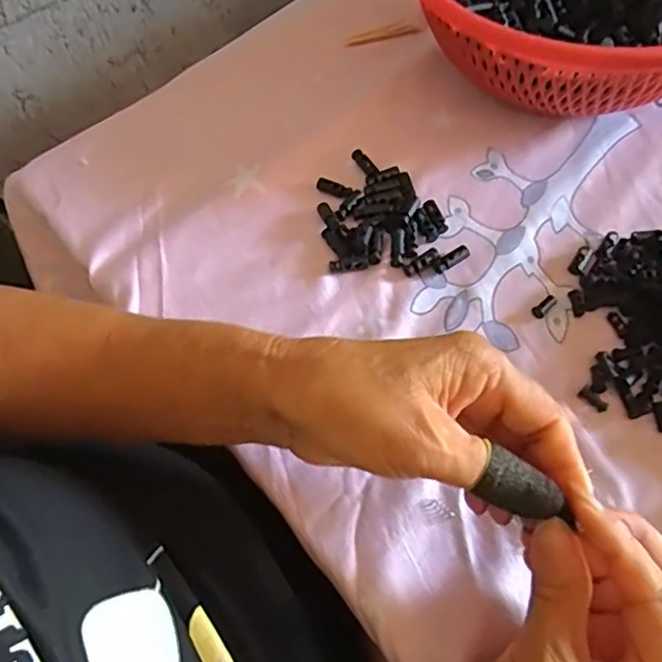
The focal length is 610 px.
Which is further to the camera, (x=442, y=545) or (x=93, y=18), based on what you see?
(x=93, y=18)

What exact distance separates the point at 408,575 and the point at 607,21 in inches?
14.84

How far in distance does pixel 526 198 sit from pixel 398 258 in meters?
0.103

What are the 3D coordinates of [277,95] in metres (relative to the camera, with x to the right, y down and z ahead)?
(-0.041, -0.179, 0.463)

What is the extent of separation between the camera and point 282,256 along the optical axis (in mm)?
402

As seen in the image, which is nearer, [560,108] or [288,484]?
[288,484]

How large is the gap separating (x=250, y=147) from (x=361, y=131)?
0.082 m

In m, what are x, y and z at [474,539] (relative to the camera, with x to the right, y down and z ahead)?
(0.073, 0.106, 0.310)

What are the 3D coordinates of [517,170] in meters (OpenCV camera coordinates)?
(0.130, -0.112, 0.425)

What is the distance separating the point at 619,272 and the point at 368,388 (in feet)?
0.717

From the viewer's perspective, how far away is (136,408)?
275 millimetres

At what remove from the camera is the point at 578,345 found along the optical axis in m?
0.360

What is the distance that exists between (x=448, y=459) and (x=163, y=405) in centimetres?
12.7

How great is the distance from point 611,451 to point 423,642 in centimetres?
14.1

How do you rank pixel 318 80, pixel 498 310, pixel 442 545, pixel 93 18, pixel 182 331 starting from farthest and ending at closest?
pixel 93 18
pixel 318 80
pixel 498 310
pixel 442 545
pixel 182 331

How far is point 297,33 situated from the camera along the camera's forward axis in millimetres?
512

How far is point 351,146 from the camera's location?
0.438 m

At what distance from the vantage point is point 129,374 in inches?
10.62

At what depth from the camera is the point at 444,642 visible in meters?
0.286

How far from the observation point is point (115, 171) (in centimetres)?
44.6

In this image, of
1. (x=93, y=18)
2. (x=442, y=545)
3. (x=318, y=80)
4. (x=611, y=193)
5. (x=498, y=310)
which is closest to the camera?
(x=442, y=545)

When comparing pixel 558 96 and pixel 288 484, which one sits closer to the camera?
pixel 288 484

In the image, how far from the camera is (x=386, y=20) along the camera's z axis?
511 millimetres
